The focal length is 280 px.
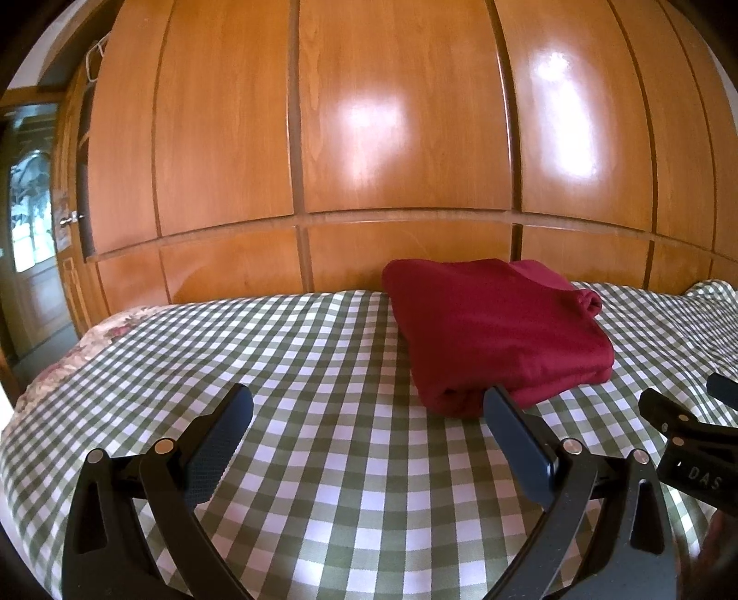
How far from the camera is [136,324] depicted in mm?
395

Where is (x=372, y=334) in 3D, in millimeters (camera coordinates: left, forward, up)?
(-3, 354, -33)

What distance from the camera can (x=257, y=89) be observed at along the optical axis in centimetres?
38.3

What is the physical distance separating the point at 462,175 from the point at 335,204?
8.91 inches

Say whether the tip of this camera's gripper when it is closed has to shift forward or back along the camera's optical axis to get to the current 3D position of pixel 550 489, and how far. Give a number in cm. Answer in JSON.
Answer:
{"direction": "back", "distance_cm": 7.6}

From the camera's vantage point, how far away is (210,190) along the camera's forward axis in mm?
472

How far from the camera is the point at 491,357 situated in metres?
0.204

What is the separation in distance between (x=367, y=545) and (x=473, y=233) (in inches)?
18.75

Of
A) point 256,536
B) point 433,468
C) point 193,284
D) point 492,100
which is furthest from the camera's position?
point 193,284

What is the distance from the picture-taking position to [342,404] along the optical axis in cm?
23.7

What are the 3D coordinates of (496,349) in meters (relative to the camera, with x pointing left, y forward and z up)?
(-0.101, 0.210, -0.032)

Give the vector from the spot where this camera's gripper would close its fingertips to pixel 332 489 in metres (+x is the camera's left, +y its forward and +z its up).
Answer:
(0.024, 0.023, -0.080)

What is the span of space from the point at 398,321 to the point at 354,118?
35.1 cm

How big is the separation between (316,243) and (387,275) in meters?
0.166

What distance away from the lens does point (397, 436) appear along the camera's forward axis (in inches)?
7.79

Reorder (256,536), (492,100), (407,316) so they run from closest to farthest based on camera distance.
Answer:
(256,536) < (407,316) < (492,100)

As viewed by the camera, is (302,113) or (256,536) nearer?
(256,536)

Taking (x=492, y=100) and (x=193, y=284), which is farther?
(x=193, y=284)

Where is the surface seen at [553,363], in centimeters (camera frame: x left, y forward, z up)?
(-15.1, 19.7, -4.6)

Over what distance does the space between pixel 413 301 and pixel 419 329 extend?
0.051 m

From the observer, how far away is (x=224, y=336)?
14.11 inches

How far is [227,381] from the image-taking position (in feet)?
0.877

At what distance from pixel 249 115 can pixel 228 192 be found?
15.7 cm

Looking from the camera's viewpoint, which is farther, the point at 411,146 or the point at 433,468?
the point at 411,146

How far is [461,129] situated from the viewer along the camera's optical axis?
1.301ft

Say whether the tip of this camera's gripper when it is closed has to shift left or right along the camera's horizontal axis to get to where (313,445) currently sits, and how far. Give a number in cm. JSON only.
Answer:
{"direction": "left", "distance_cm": 4.2}

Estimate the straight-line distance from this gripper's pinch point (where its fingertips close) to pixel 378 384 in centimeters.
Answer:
13.6
